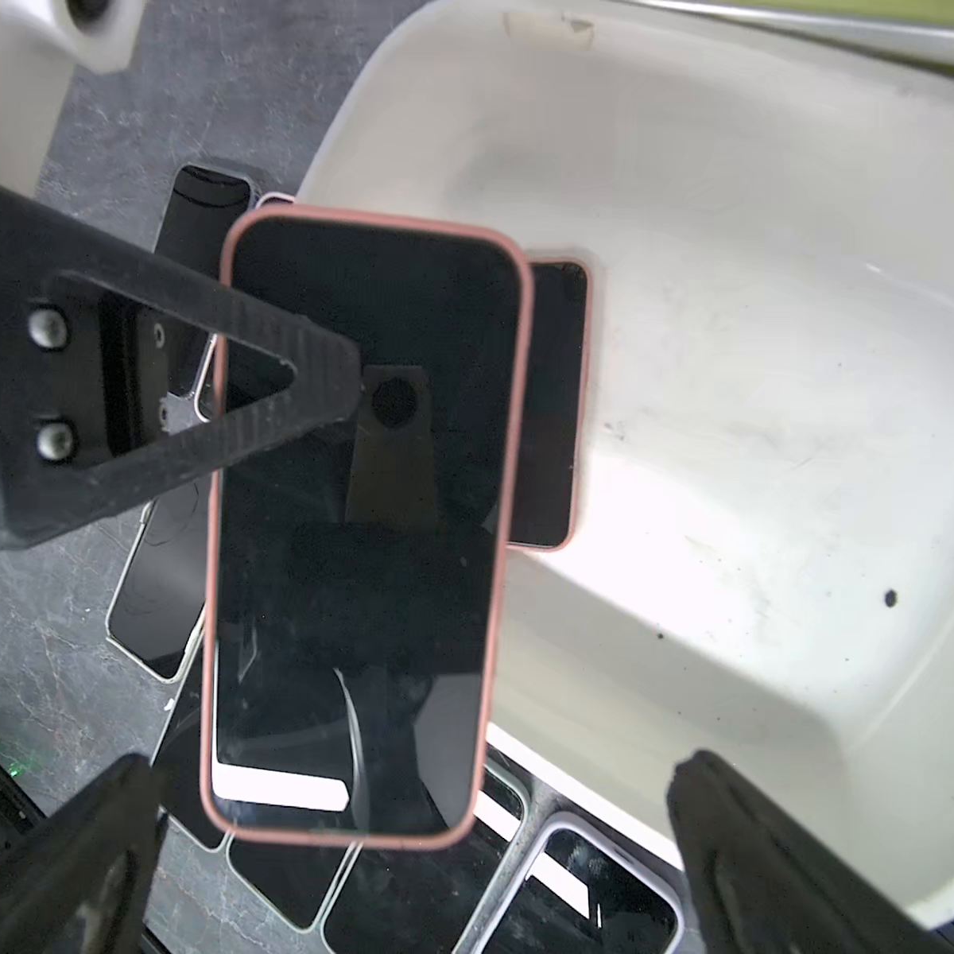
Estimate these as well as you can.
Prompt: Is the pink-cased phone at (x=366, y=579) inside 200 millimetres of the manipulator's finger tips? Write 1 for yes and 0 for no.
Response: 1

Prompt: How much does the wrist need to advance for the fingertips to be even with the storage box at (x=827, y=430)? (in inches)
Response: about 7.1 inches

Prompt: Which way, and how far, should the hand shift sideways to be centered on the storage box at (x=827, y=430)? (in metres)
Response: right 0.196 metres

